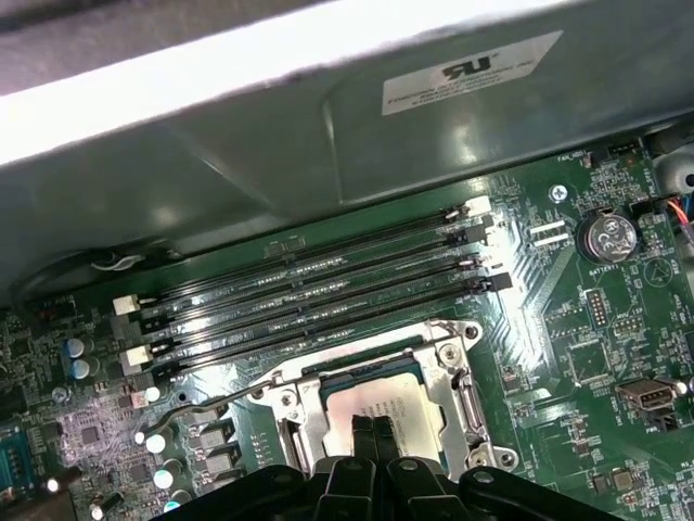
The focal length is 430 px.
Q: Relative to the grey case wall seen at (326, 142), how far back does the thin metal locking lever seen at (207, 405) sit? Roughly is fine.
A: 9 cm
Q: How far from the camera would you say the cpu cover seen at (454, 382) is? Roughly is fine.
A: 18 cm
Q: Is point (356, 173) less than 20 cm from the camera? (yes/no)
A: Yes
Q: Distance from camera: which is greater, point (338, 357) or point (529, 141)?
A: Point (338, 357)
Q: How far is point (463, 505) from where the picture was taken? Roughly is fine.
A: 9 cm
